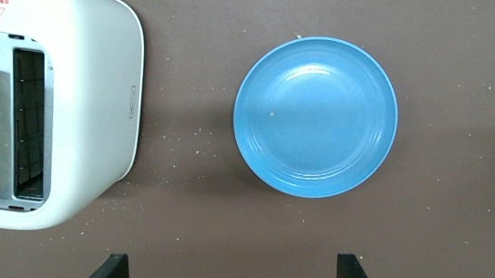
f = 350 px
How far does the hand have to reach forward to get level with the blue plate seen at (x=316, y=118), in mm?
287mm.
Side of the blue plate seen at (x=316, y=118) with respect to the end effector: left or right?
Right.
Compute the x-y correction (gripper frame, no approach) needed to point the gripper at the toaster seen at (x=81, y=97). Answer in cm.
Left: 13.5cm and up: 7.6cm.
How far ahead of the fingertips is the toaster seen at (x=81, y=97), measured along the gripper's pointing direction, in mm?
133mm.
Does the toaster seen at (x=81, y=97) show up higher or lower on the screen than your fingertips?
Higher.
